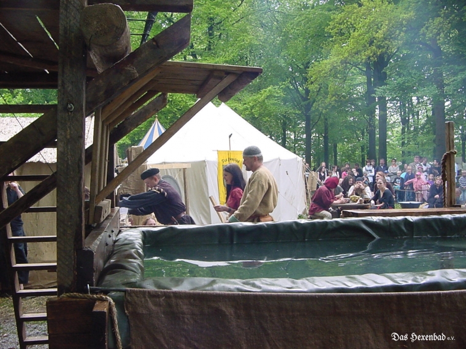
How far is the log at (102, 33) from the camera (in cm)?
180.9
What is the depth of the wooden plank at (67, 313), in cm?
186.1
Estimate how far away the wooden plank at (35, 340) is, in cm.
354.5
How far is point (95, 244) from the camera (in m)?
2.102
